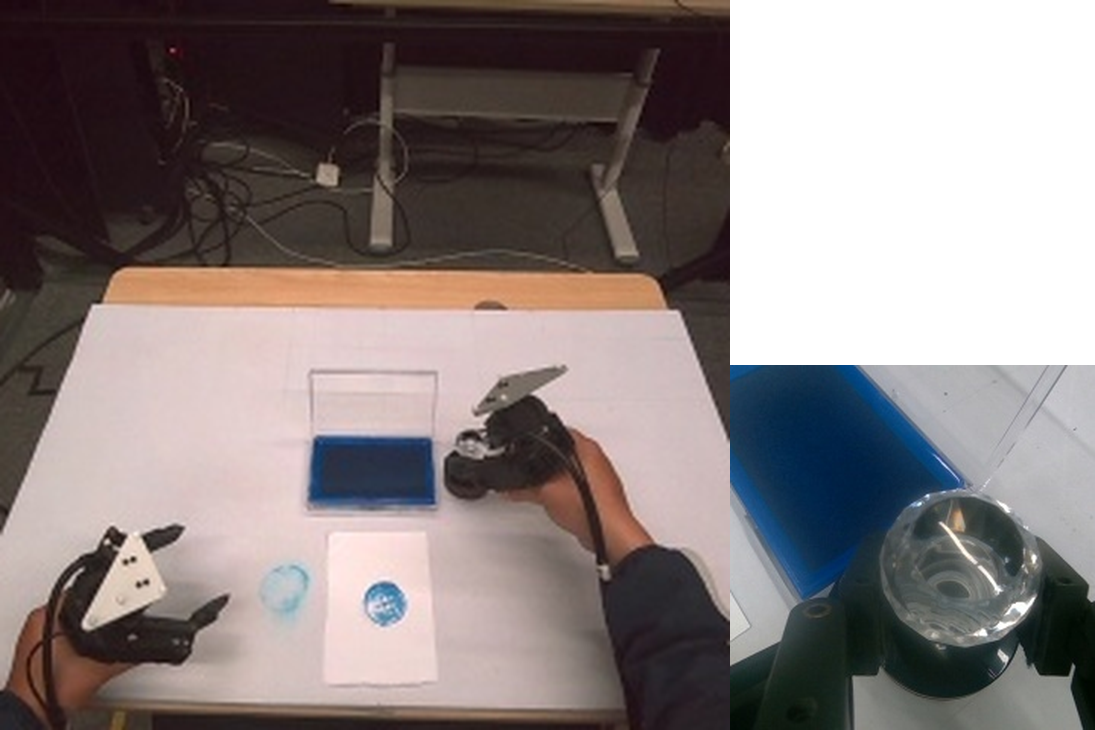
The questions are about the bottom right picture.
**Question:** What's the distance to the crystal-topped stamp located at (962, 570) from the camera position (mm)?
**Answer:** 90 mm

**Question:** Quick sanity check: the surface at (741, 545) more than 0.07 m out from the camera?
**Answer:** Yep

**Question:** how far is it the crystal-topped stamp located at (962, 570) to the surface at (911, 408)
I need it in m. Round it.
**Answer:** 0.12 m

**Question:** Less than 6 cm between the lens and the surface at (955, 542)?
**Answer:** Nope

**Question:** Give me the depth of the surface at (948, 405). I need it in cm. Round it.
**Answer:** 18 cm

